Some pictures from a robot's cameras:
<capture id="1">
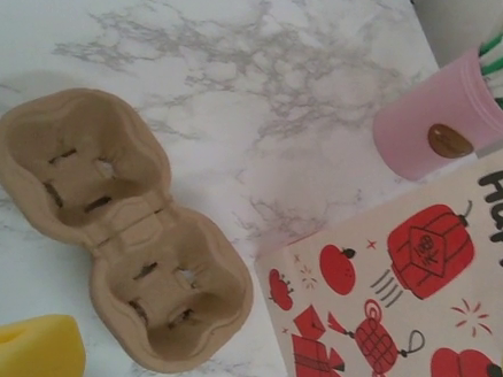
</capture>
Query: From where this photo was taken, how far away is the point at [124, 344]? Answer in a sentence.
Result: It's roughly 29.2 centimeters from the lens.
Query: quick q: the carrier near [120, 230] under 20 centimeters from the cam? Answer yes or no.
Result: no
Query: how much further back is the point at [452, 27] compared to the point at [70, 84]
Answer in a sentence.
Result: The point at [452, 27] sits 35.0 centimeters further back.
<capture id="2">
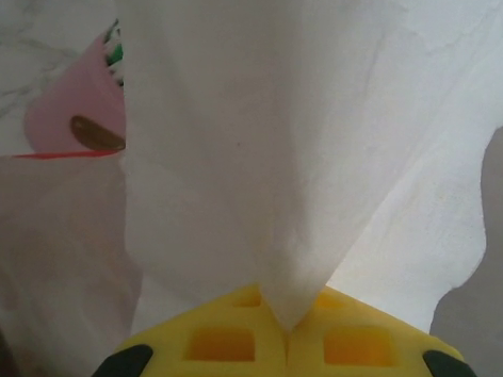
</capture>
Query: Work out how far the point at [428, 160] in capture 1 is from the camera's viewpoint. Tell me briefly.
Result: Around 51.6 centimeters.
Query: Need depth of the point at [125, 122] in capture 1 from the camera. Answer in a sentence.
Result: The depth is 34.9 centimeters.
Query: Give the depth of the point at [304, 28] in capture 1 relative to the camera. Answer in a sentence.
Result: The depth is 57.0 centimeters.
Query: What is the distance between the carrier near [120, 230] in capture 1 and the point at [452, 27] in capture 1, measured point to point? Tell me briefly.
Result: Roughly 68.1 centimeters.
